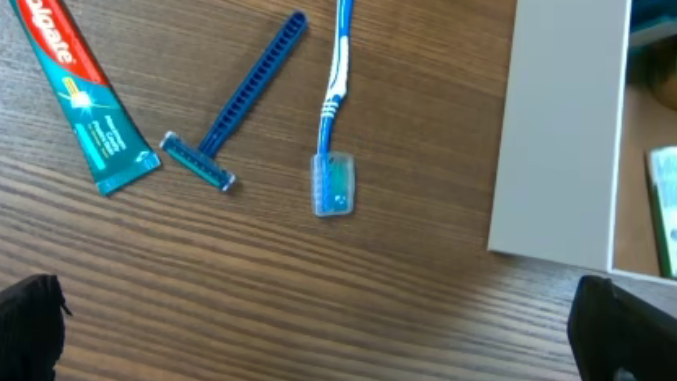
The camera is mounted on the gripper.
From the middle of the image, which direction, left or right, should a sideways sweep go so that it meets the toothpaste tube on its way to the border?

left

When the toothpaste tube is dragged toward the photo's centre, which side of it trails, left or right?

left

